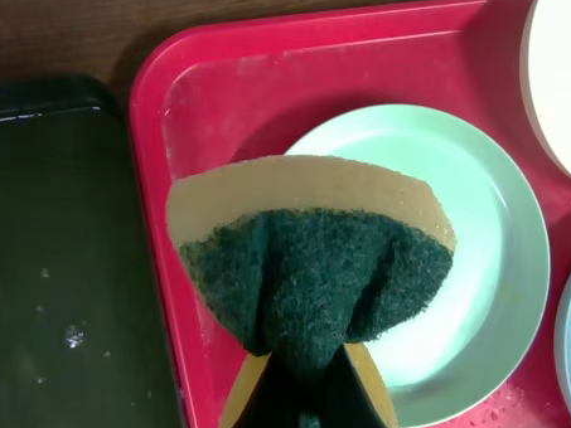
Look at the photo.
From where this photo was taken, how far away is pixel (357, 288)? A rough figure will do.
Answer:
Around 8 cm.
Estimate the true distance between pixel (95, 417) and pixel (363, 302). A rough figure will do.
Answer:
Around 22 cm.
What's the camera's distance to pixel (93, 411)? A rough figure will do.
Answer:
Around 23 cm.
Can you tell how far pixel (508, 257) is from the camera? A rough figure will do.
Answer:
Around 26 cm.
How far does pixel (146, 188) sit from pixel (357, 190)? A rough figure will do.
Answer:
Around 18 cm.
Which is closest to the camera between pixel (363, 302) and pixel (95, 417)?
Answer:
Pixel (363, 302).
